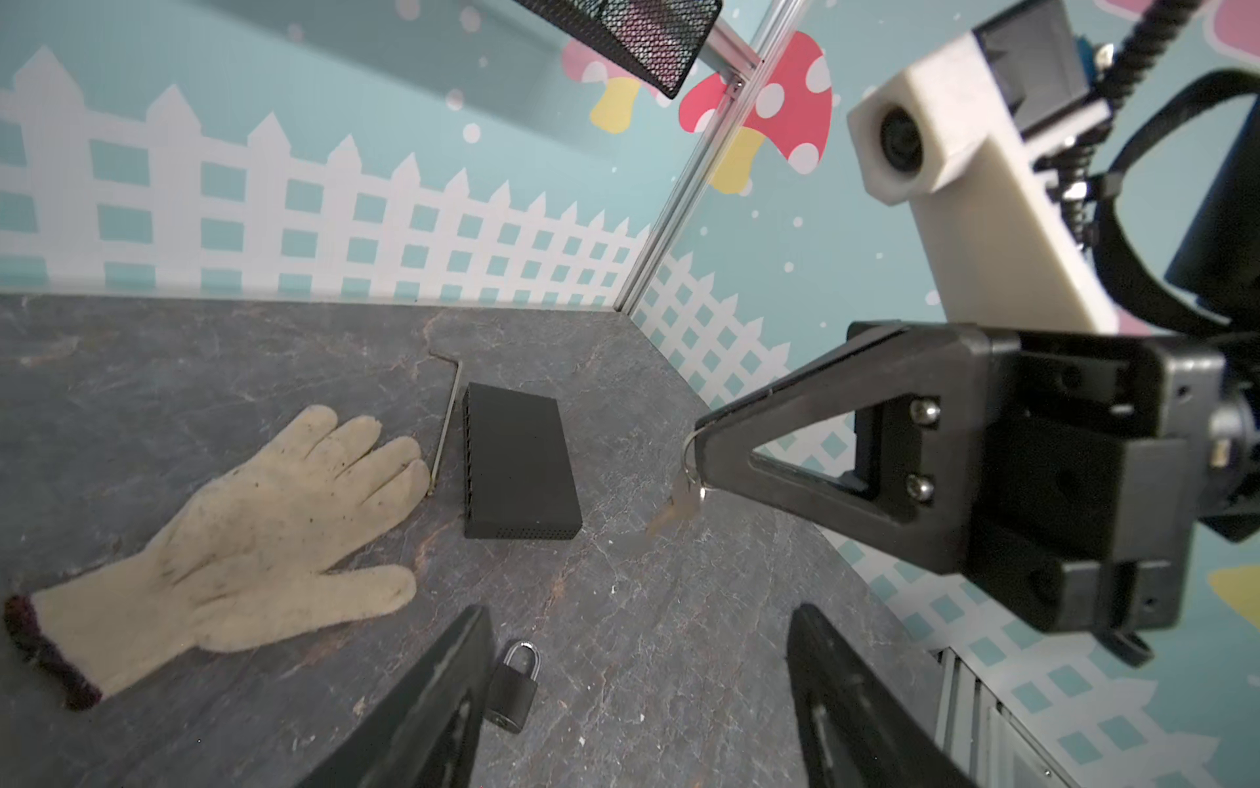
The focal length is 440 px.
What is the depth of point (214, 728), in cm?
22.8
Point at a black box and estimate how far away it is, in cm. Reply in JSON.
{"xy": [518, 474], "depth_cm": 41.2}
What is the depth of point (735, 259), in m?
0.756
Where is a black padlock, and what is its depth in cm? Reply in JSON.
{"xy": [509, 699], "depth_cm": 29.4}
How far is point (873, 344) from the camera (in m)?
0.139
